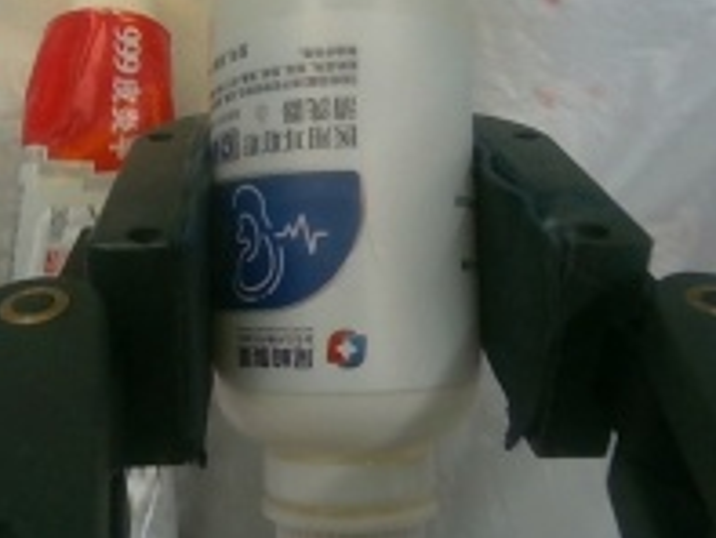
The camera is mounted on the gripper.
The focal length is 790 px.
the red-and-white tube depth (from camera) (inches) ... 5
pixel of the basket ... Not visible
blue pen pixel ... No blue pen in this image
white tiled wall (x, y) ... Not in the image
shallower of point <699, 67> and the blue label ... blue label
